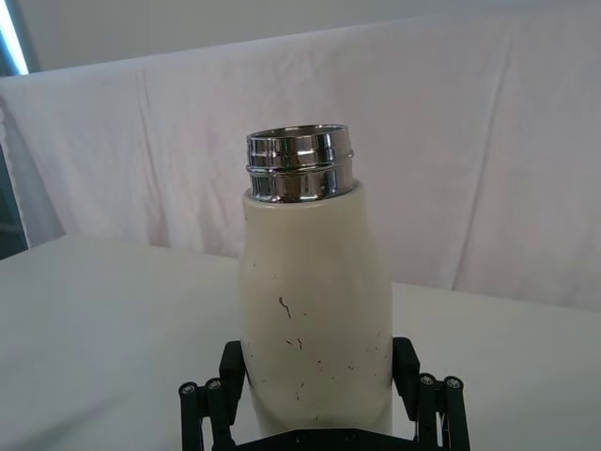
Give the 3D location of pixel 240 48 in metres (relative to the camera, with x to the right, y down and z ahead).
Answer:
(-0.090, -0.260, 0.523)

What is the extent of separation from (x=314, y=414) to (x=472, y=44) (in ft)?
1.345

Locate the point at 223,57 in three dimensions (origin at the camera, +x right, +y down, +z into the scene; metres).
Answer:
(-0.118, -0.252, 0.534)

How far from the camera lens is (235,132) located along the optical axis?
1.853 ft

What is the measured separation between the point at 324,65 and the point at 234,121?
165mm

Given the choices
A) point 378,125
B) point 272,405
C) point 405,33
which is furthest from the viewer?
point 378,125

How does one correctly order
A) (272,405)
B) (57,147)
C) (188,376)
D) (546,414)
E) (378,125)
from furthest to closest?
(57,147), (378,125), (188,376), (546,414), (272,405)

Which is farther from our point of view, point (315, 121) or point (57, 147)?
point (57, 147)

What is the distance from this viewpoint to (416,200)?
476 millimetres

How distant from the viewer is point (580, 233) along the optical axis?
0.412m

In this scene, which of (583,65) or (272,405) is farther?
(583,65)

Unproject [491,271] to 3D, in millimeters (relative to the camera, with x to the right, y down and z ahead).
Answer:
(238, 50, 466)

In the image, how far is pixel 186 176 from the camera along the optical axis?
0.639m

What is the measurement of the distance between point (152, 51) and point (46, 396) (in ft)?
2.671

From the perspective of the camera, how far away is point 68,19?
973mm

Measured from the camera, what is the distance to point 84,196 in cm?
77.4

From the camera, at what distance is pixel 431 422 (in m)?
0.139

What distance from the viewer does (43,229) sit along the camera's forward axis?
2.771ft

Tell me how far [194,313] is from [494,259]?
14.70 inches

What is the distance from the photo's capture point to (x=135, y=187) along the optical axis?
70.2cm

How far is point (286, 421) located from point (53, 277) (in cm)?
55.5

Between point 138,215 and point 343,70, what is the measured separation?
490 millimetres

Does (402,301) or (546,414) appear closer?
(546,414)
